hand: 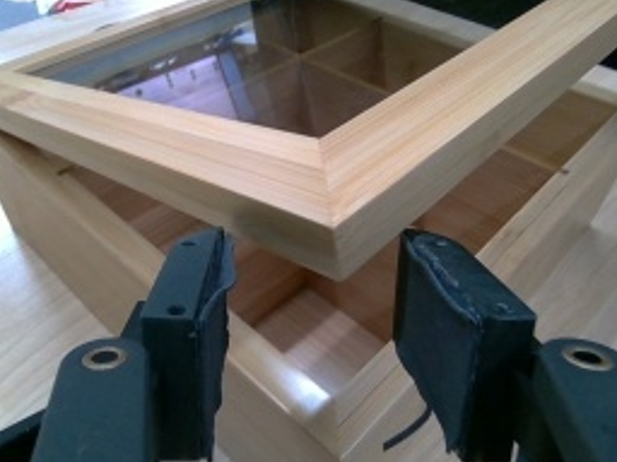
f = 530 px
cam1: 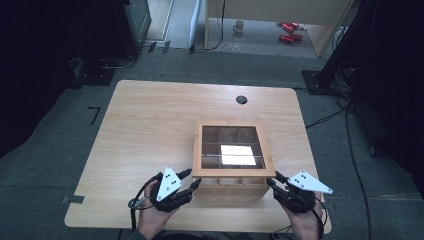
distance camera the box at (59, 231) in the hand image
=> 20.7 centimetres
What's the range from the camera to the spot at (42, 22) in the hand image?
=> 48.2 centimetres
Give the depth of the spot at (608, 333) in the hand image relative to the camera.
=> 25.0 centimetres
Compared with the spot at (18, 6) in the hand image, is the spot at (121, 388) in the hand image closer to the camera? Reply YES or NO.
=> YES
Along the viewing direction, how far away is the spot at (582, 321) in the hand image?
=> 25.4 centimetres
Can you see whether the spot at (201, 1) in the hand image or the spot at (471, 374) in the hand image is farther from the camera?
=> the spot at (201, 1) in the hand image
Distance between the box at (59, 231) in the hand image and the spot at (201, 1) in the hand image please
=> 17.9 centimetres
